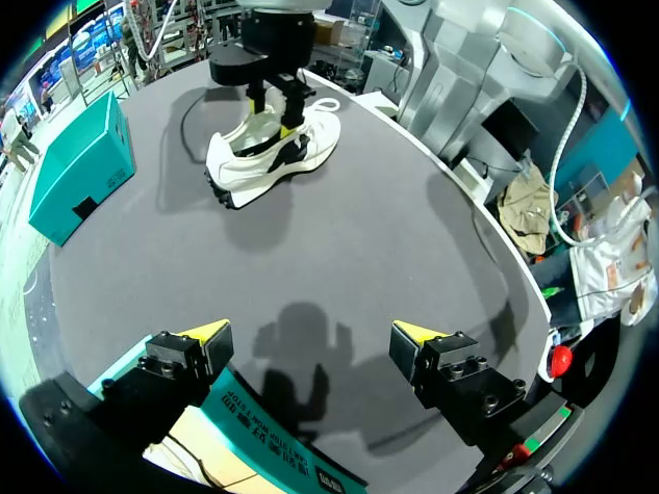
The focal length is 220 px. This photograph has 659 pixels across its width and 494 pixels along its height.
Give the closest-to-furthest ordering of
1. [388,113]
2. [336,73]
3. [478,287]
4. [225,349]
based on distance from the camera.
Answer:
[225,349] → [478,287] → [388,113] → [336,73]

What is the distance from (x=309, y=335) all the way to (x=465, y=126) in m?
0.859

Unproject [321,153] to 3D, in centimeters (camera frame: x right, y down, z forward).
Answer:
(-1.5, -17.6, 38.9)

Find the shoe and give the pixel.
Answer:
(256, 162)

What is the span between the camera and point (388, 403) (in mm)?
266

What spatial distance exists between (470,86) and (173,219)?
0.899 m

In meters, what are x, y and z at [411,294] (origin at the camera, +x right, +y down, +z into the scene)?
(0.136, 0.079, 0.342)

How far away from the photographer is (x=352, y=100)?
1.798 feet

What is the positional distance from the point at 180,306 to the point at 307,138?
1.137ft

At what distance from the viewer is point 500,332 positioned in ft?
1.130

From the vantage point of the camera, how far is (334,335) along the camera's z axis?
11.70 inches

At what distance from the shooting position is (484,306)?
1.185 ft

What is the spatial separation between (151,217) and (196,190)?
0.338 feet

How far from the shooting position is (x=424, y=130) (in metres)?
0.714

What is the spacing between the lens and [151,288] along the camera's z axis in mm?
263

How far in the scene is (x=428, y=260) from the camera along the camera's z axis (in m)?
0.374

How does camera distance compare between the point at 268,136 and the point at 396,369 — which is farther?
the point at 268,136

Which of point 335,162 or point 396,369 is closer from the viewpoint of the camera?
point 396,369
